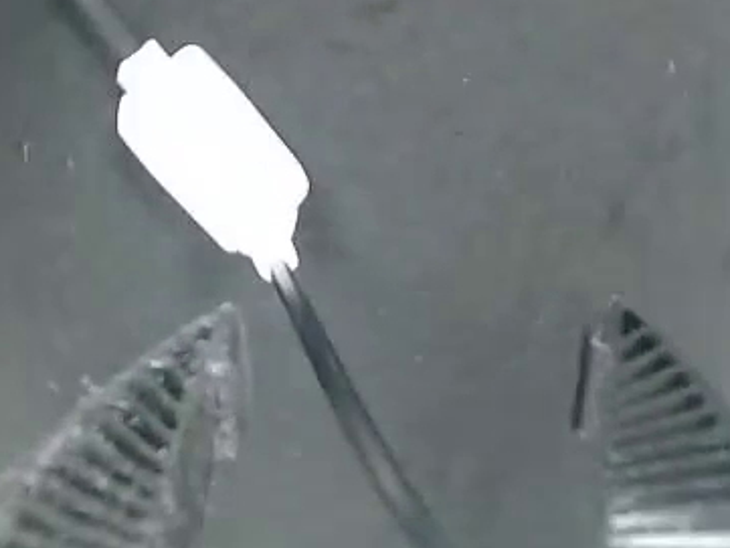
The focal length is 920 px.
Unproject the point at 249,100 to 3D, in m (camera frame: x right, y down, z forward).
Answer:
(-0.032, -0.049, 0.254)

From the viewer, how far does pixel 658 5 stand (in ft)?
0.93

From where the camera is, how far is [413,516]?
314 mm

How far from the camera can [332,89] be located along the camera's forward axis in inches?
10.26

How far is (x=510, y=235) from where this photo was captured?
29.3 centimetres

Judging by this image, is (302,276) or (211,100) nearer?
(211,100)

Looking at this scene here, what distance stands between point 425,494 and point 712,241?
12.8 centimetres

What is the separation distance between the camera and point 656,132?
29.7 centimetres

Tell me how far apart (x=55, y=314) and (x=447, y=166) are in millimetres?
123

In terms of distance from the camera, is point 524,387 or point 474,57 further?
point 524,387

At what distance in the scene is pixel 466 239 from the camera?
0.946 feet

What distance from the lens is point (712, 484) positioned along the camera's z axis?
9.7 cm

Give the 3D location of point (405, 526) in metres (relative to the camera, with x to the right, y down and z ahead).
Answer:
(0.013, 0.084, 0.314)

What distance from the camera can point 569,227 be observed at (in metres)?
0.30

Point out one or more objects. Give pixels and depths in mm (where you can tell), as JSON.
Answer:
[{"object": "thin black cable", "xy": [354, 409]}, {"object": "small white oblong block", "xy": [211, 152], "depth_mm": 255}]

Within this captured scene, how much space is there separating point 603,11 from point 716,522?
215 mm

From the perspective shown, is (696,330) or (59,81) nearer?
(59,81)

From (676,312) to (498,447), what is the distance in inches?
3.00
